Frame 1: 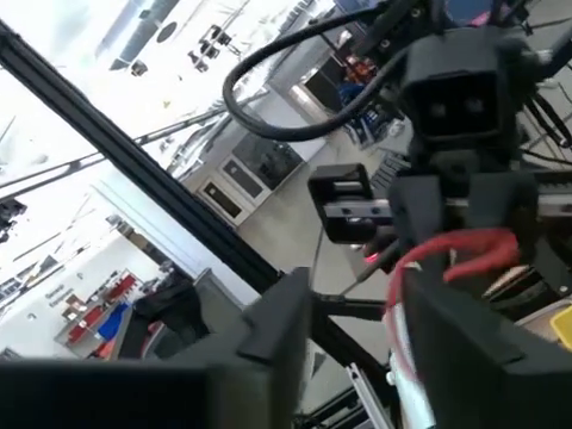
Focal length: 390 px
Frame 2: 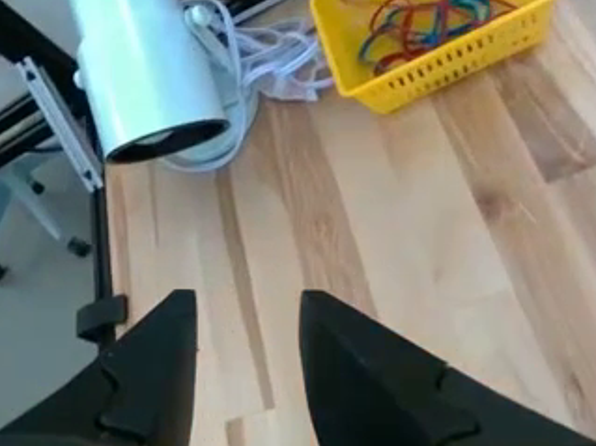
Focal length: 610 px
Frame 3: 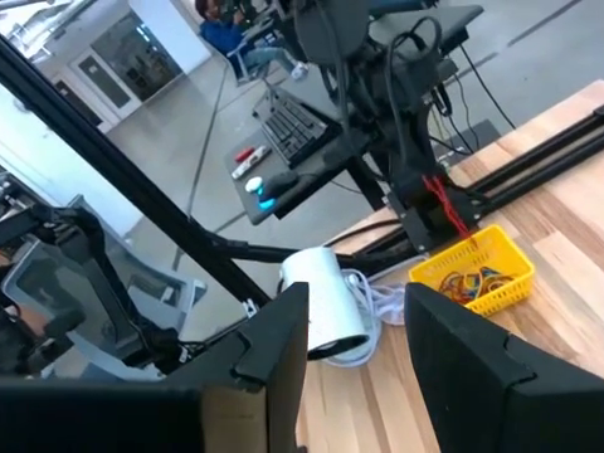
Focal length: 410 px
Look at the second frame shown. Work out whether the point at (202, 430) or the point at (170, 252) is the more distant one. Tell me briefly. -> the point at (170, 252)
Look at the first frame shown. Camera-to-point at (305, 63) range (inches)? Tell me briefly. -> Somewhere near 184.5 inches.
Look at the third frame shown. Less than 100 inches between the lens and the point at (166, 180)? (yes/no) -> no
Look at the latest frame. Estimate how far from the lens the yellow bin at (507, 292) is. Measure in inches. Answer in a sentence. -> The camera is 21.2 inches from the yellow bin at (507, 292).
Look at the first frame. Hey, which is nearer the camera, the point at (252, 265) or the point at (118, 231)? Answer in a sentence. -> I'd say the point at (252, 265).
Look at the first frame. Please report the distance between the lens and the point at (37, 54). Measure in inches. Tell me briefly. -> Somewhere near 20.7 inches.
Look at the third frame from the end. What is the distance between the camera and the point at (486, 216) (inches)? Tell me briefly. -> Roughly 7.0 inches from the viewpoint.
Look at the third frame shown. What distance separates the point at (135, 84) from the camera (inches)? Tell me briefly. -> Approximately 219.4 inches.
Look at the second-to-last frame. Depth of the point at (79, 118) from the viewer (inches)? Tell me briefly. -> 25.3 inches or so.
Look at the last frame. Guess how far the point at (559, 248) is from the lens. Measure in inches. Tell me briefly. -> 22.9 inches.
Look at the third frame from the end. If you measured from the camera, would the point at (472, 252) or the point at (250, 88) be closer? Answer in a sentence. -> The closer one is the point at (472, 252).
